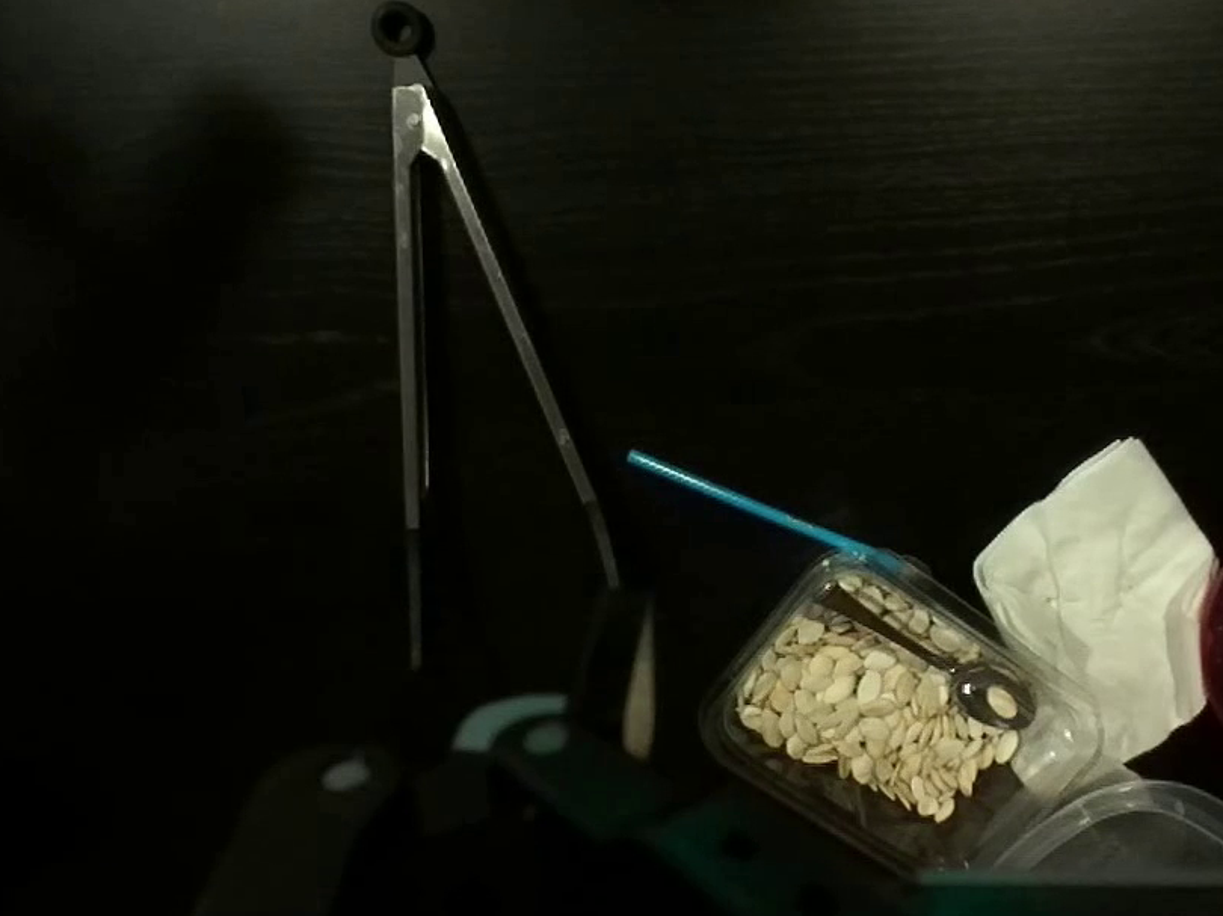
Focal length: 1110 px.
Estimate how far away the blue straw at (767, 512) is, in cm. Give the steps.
True span ≈ 15.7 cm
Opposite edges: (629, 456), (900, 566)
Span in pixels = √((900 - 629)² + (566 - 456)²) = 292 px
Depth = focal length · true span / span in pixels = 1110 · 15.7 / 292 = 59.7 cm
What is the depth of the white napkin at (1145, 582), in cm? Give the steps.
True span ≈ 10.6 cm
Opposite edges: (1047, 660), (1204, 537)
Span in pixels = √((1204 - 1047)² + (660 - 537)²) = 199 px
Depth = focal length · true span / span in pixels = 1110 · 10.6 / 199 = 59.1 cm
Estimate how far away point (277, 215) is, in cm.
55.1
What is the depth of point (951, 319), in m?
0.56
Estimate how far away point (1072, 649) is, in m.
0.60
